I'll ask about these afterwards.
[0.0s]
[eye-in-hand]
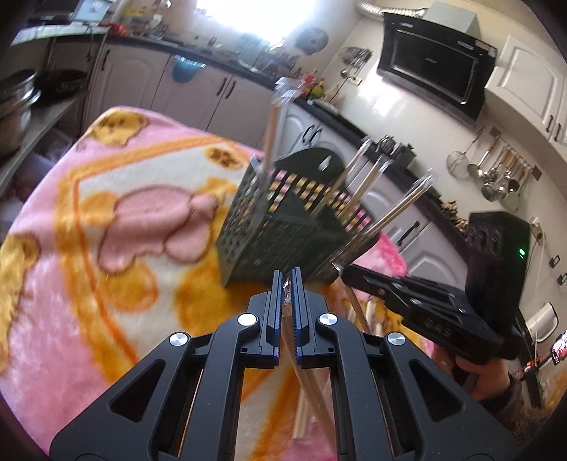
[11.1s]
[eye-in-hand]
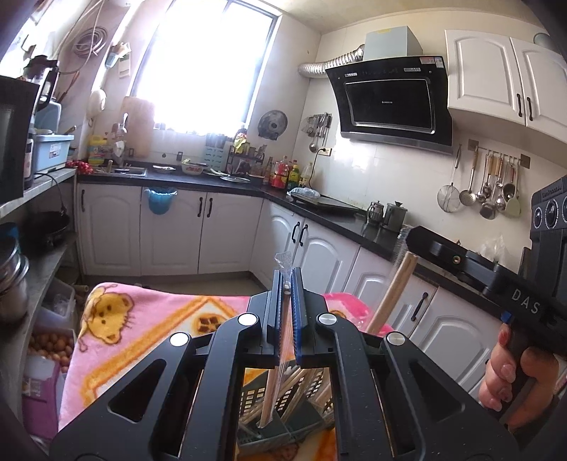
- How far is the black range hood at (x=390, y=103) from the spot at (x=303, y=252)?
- ~108.9 centimetres
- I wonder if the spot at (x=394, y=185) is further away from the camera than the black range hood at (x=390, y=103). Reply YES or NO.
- YES
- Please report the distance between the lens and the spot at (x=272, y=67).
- ~173.7 centimetres
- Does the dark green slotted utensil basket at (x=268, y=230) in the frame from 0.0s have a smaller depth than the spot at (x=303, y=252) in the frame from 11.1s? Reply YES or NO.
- YES
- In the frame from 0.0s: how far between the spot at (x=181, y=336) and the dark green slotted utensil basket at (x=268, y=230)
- ~13.3 centimetres
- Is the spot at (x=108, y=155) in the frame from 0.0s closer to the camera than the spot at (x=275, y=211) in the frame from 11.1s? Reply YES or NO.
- YES
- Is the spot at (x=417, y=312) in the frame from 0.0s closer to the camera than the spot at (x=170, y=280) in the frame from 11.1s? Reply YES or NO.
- YES
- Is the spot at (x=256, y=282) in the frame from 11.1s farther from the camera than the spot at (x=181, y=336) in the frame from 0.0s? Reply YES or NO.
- YES
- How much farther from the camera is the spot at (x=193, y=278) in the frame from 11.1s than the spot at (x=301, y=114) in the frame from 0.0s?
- 21.1 centimetres
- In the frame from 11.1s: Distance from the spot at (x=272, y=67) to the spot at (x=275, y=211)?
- ~150.2 centimetres
